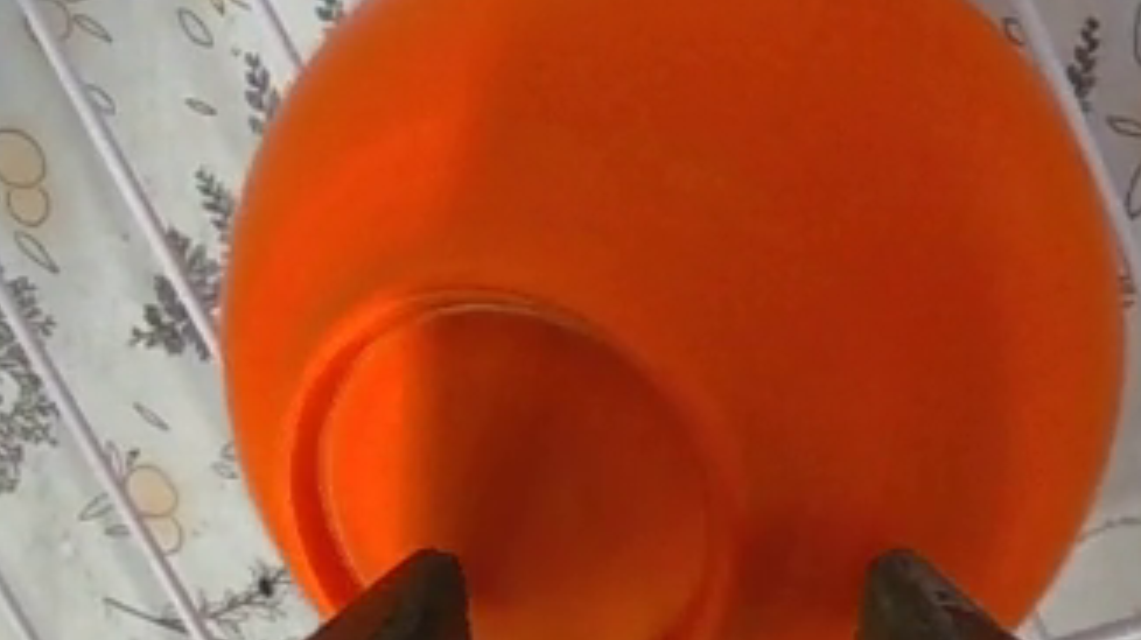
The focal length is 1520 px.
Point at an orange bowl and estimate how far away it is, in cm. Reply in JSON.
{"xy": [670, 313], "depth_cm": 13.7}
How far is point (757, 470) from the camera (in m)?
0.139
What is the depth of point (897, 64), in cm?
15.3
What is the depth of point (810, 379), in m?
0.142
